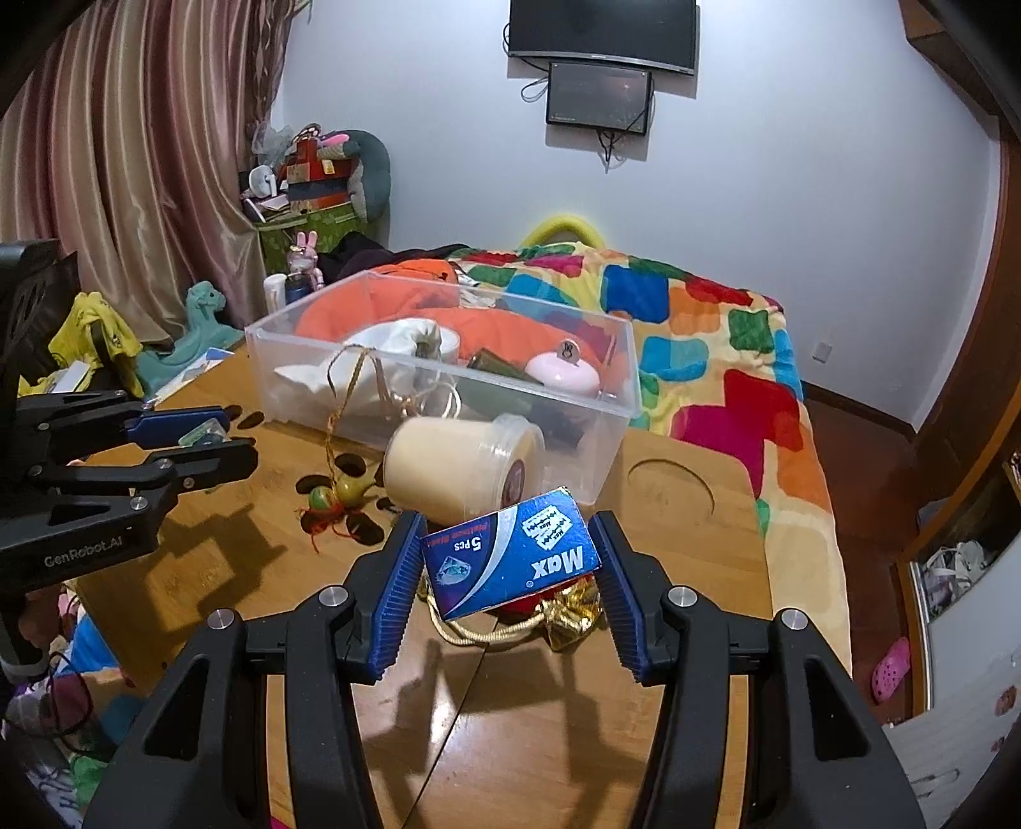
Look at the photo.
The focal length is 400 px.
Measure the blue cardboard box at 511,553 for me, longest side.
(A) 26 mm
(B) 47 mm
(B) 47 mm

Please compute the straight-line distance between the pink round case at 563,374 and the patchwork quilt at 702,332.
(A) 300 mm
(B) 504 mm
(C) 179 mm
(D) 845 mm
(B) 504 mm

Which one's nearer, the patchwork quilt at 702,332 or the pink round case at 563,374?
(A) the pink round case
(B) the patchwork quilt
(A) the pink round case

